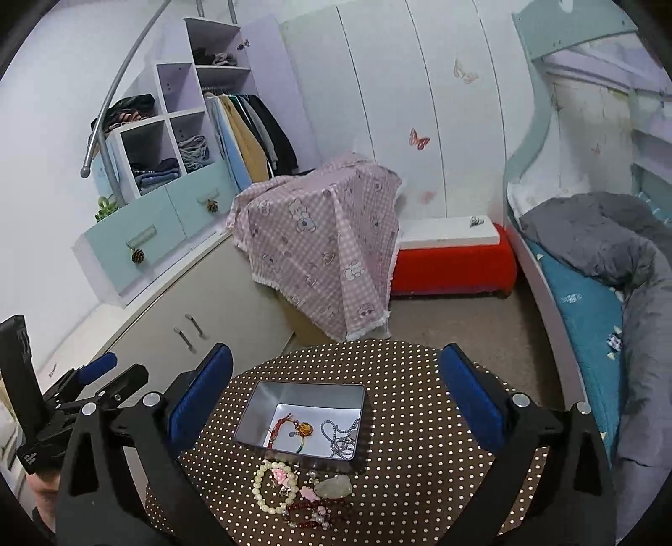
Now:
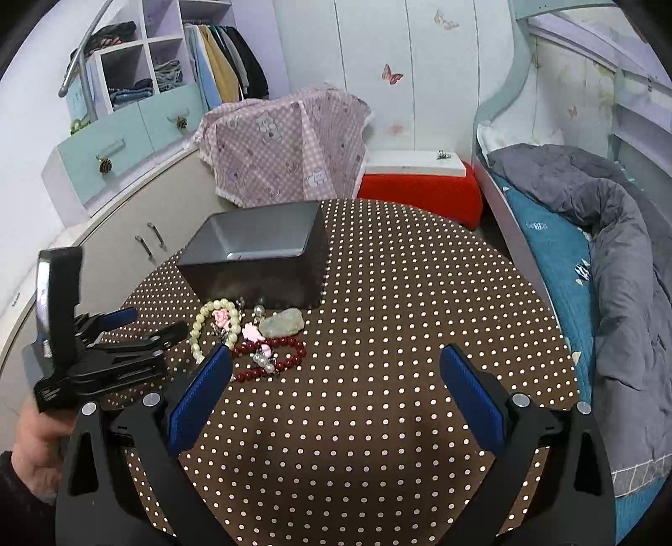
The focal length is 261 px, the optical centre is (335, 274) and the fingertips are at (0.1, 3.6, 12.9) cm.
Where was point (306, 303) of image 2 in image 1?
[353, 471]
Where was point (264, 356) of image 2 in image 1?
[320, 515]
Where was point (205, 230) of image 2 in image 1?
[254, 396]
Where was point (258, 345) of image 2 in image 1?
[315, 505]
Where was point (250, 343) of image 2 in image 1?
[307, 502]
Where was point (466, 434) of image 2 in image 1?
out of view
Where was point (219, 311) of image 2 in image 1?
[277, 470]
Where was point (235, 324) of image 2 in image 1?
[293, 485]
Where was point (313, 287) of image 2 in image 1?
[360, 456]
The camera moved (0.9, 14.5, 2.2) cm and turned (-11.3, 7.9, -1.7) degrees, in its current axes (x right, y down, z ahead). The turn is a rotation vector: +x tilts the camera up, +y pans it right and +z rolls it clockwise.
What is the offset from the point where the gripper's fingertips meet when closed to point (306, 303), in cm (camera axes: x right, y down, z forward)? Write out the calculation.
In image 1: (353, 471)
Lens distortion: too large to triangulate
Estimated depth ≈ 24.5 cm
Right of the camera = (x − centre x) × depth / focal length = (306 − 335) × 24.5 / 261 = -2.7 cm
Down from the camera = (y − centre y) × depth / focal length = (303 − 274) × 24.5 / 261 = 2.7 cm
From the fingertips = (right, down, depth) − fingertips = (-2.7, 2.7, 24.5) − (0.1, 3.6, 12.9) = (-2.8, -0.9, 11.6) cm
Between the fingers? no
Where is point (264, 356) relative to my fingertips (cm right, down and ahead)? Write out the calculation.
In image 1: (320, 515)
Lens distortion: too large to triangulate
Estimated depth ≈ 20.1 cm
Right of the camera ≈ -5.8 cm
Down from the camera ≈ 6.8 cm
From the fingertips = (right, down, depth) − fingertips = (-5.8, 6.8, 20.1) − (0.1, 3.6, 12.9) = (-5.9, 3.2, 7.2) cm
Between the fingers? no
